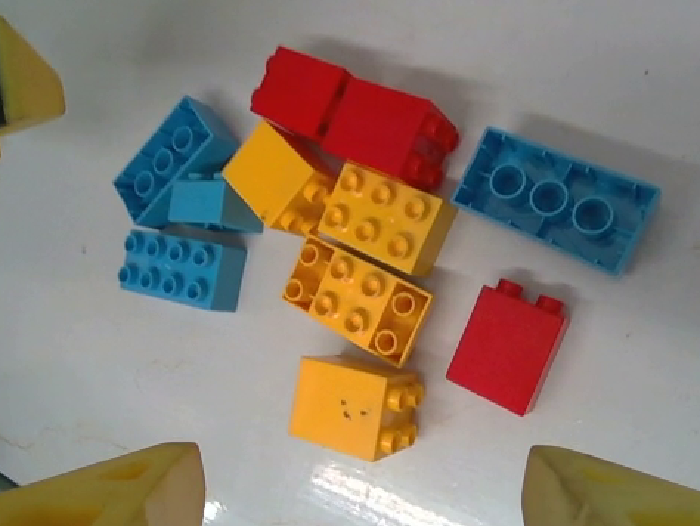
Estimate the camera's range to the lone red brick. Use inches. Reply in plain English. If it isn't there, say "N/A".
8.2 inches, roughly.
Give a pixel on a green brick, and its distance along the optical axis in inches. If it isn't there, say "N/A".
N/A
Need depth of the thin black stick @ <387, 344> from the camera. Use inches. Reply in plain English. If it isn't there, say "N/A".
N/A
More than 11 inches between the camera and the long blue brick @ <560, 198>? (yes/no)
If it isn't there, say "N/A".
no
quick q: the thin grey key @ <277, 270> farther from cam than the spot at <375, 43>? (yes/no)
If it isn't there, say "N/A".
N/A
